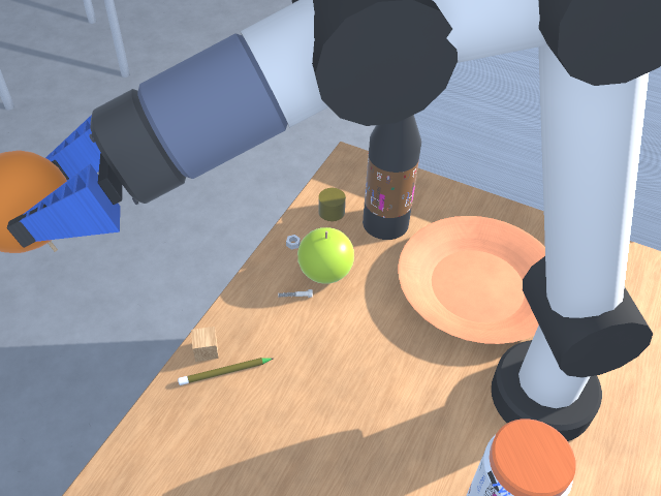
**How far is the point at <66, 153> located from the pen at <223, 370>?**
approximately 37 centimeters

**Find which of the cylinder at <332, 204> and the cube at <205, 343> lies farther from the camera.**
the cylinder

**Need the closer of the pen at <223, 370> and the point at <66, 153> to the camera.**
the point at <66, 153>

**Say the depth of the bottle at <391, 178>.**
approximately 82 centimeters

